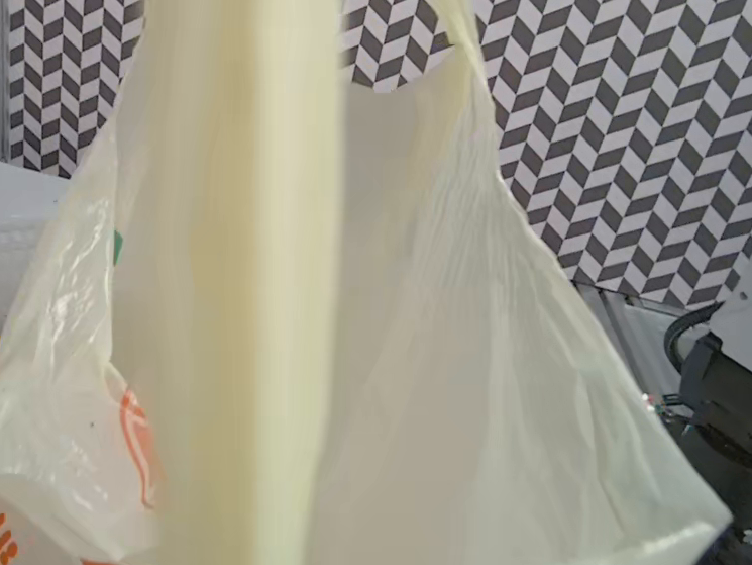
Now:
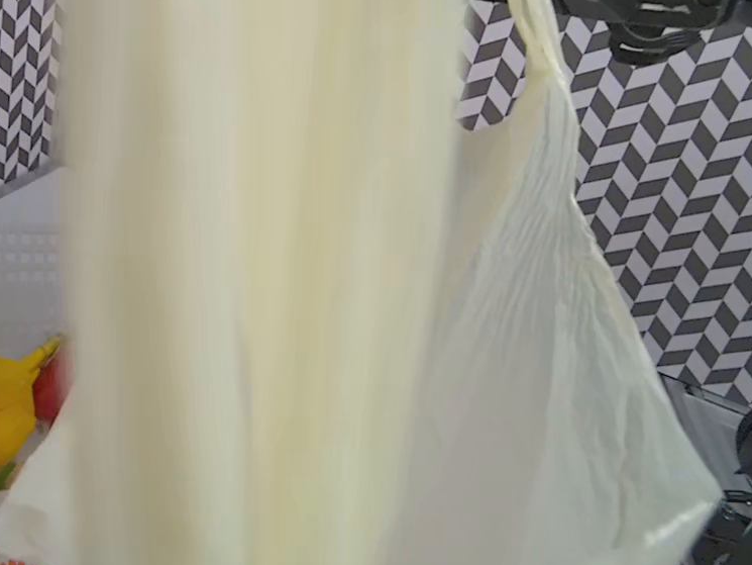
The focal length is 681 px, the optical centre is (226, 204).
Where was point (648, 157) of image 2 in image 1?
[567, 79]
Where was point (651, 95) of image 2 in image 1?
[564, 17]
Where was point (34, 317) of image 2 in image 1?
out of view
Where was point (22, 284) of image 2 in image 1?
out of view
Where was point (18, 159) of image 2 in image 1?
out of view
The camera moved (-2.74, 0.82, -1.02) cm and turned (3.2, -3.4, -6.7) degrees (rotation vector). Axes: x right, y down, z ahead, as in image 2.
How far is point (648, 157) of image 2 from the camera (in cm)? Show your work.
Same point in image 1: (567, 79)
Lens distortion: small
Without the rotation = (567, 79) rotated by (-3.2, 3.4, 6.7) degrees = (627, 158)
Disparity in x = 627 - 648 = -21 px
Pixels from centre = 627 - 226 = 401 px
Depth = (focal length * move right - pixels from centre * move ahead) / disparity = (681 * (-2.74) - 401 * (-1.02)) / (-21) = (-1865.94 - (-409.02)) / (-21) = -1456.92 / (-21) = 69.4 cm
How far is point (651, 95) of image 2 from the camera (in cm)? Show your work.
Same point in image 1: (564, 17)
Lens distortion: small, but non-square pixels can throw off triangulation
Estimated depth: about 68.4 cm
